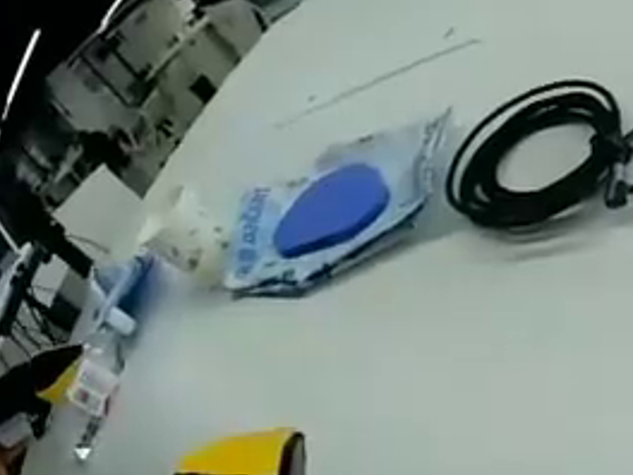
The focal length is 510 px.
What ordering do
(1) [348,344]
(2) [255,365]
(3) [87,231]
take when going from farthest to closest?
(3) [87,231] > (2) [255,365] > (1) [348,344]

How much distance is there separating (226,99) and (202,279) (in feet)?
2.017

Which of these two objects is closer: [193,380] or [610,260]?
[610,260]

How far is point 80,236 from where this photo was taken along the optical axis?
2.192 m

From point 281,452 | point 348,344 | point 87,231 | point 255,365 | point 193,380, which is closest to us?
point 281,452

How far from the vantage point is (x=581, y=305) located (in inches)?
7.71

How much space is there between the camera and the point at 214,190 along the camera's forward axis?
0.656 metres

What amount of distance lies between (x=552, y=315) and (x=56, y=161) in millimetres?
5820

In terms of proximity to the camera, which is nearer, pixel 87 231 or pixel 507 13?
pixel 507 13

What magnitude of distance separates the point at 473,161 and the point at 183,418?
295 millimetres

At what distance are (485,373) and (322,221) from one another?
188 mm

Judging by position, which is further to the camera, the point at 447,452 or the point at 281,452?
the point at 447,452

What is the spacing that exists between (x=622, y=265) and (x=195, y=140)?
0.865 m

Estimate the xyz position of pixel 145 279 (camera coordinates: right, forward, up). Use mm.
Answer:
(-235, 657, -57)

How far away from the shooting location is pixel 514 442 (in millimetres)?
183

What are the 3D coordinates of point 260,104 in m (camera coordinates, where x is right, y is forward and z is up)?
(-0.095, 0.773, 0.202)

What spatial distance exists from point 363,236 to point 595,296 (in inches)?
6.21

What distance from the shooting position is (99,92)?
5153 mm

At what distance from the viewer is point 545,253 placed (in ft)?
0.748

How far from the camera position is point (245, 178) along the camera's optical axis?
0.591 m

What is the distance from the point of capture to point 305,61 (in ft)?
2.491

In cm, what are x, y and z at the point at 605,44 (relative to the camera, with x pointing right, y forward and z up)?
(19.1, 28.7, 13.5)

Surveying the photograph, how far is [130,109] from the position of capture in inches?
206.24
